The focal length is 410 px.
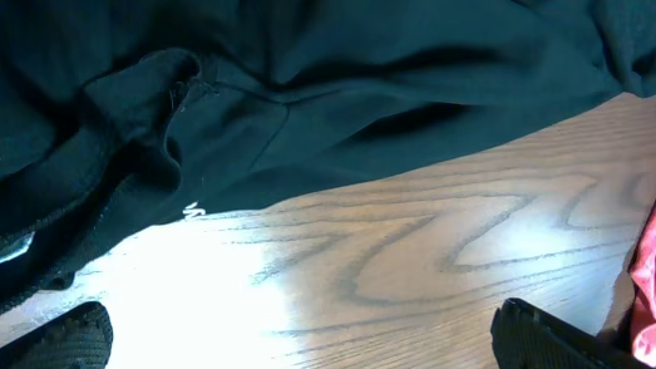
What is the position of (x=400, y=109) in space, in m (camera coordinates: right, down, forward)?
(0.044, -0.045, 0.249)

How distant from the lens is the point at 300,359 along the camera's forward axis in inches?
11.75

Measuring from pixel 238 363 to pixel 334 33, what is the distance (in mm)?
220

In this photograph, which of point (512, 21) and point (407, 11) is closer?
point (407, 11)

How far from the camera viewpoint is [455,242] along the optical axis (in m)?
0.339

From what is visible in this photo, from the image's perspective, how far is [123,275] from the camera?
22.6 centimetres

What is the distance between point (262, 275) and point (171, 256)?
6.1 cm

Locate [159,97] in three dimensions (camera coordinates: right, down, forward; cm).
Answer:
(-7.5, -3.9, 17.7)

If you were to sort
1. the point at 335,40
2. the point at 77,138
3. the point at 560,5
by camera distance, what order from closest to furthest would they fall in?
the point at 77,138 < the point at 335,40 < the point at 560,5

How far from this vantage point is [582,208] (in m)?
0.405

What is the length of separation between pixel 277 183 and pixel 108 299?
4.62 inches

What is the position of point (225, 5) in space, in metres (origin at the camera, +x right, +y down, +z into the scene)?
(-0.052, -0.091, 0.201)

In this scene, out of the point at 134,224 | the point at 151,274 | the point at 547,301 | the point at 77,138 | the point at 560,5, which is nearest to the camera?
the point at 77,138

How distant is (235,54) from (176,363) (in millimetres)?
194

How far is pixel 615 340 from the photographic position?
19.66 inches

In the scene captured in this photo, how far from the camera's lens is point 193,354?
0.850 ft

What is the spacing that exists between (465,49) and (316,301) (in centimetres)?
19.5

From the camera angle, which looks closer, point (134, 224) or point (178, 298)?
point (134, 224)

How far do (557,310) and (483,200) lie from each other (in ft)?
0.595

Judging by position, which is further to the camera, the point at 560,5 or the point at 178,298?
the point at 560,5

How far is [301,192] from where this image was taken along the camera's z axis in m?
0.255

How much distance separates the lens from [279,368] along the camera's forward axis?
292 mm

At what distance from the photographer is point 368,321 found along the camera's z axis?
0.319m
